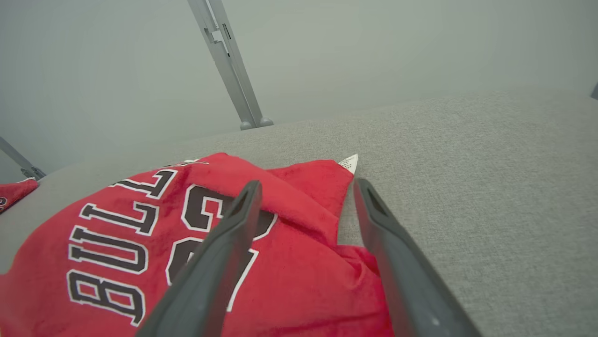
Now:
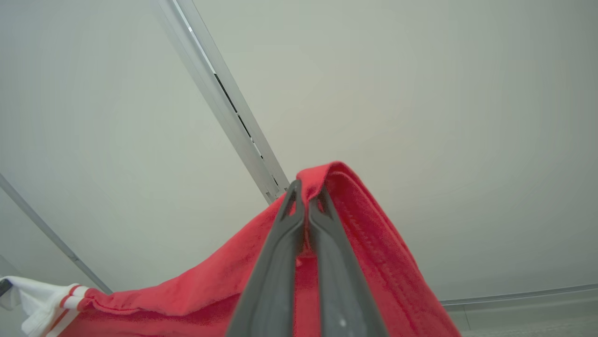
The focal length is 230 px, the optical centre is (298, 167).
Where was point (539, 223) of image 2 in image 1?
[422, 68]
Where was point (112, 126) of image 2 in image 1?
out of view
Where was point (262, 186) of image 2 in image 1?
[206, 16]
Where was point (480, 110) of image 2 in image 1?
out of view
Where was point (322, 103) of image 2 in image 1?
out of view
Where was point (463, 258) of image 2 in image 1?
[368, 99]
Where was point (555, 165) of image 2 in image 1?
[440, 16]
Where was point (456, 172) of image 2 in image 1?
[372, 13]
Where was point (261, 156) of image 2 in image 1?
out of view
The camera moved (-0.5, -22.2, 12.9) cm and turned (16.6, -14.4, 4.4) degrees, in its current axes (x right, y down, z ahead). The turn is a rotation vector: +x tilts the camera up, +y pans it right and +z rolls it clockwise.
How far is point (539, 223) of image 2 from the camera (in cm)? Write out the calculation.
Match in image 1: (422, 68)
Lens distortion: too large to triangulate
Estimated depth ≈ 41.4 cm
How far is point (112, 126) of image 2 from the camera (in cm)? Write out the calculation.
Match in image 1: out of view, so can't triangulate
Estimated depth ≈ 58.6 cm
